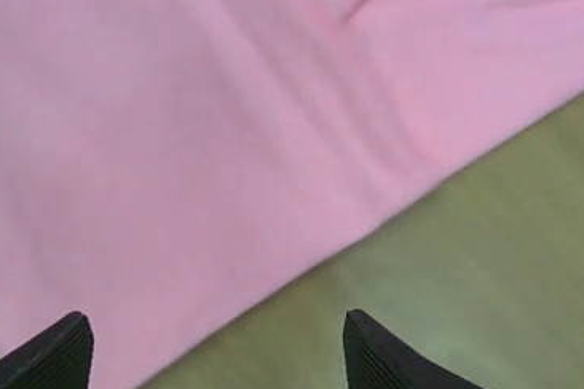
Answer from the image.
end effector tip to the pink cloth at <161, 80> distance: 16.7 centimetres.
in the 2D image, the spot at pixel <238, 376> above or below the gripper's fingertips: Below.
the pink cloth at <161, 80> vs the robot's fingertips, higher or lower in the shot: Higher.
